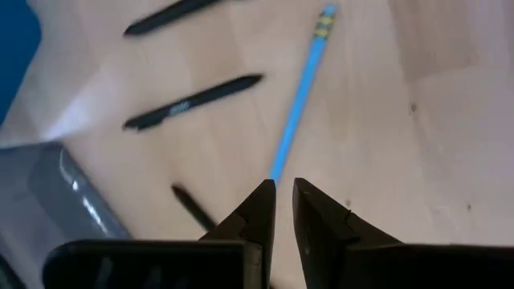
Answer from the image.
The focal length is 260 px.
The gripper tips — how far from the light blue pencil at (301, 95)? Roughly is fine.
Answer: ~8 cm
